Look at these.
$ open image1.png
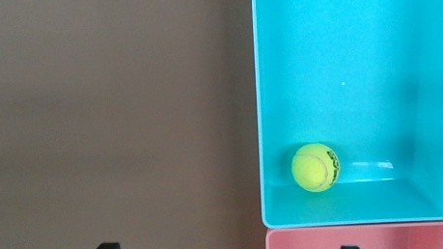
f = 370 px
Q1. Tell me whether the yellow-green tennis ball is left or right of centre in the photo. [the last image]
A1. right

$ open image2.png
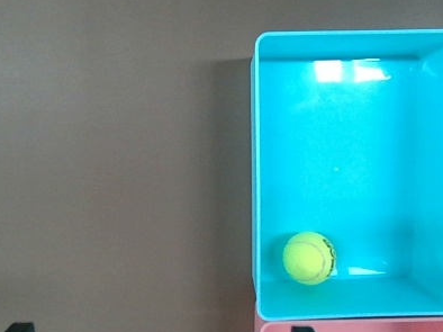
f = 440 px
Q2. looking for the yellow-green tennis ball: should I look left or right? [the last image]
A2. right

